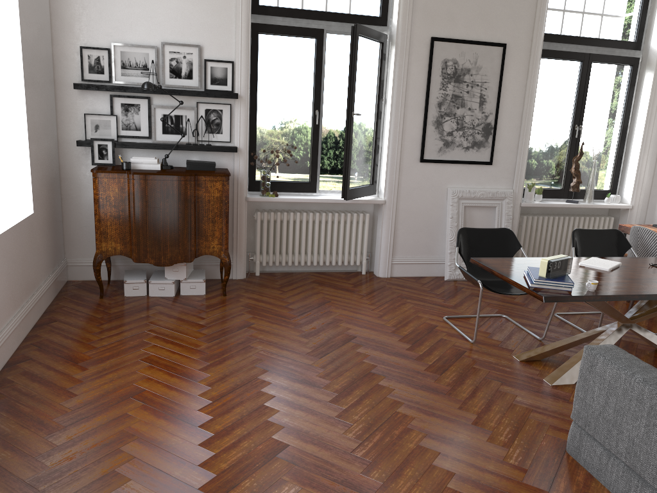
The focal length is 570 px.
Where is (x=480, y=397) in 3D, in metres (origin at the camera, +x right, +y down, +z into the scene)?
(1.02, 0.93, 3.82)

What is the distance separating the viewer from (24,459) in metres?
2.89

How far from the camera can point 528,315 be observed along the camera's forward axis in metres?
5.55

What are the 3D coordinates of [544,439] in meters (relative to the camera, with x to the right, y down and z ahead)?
(1.27, 1.06, 3.35)

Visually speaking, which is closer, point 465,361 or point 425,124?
point 465,361

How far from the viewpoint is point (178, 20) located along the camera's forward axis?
18.0 ft

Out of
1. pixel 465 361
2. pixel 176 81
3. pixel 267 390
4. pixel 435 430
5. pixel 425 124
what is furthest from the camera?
pixel 425 124

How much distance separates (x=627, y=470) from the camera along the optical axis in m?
2.78

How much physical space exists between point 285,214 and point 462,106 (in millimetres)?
2307

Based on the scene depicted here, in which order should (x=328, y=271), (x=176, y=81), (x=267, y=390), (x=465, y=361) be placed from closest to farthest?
1. (x=267, y=390)
2. (x=465, y=361)
3. (x=176, y=81)
4. (x=328, y=271)

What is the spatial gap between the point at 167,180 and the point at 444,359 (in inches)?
114

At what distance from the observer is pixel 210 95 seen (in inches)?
219

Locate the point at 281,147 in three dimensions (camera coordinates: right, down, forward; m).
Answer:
(-0.52, -1.23, 6.29)

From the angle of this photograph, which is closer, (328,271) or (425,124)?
(425,124)

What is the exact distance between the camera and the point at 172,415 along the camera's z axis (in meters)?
3.38

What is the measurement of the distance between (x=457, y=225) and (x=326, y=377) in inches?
128

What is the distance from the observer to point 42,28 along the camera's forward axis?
4964 millimetres

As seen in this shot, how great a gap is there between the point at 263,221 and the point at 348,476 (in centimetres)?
383

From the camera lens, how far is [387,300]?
19.0ft

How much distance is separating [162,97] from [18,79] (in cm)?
144

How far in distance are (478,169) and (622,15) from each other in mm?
2605

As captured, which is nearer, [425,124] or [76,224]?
[76,224]

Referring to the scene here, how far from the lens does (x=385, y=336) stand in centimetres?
482
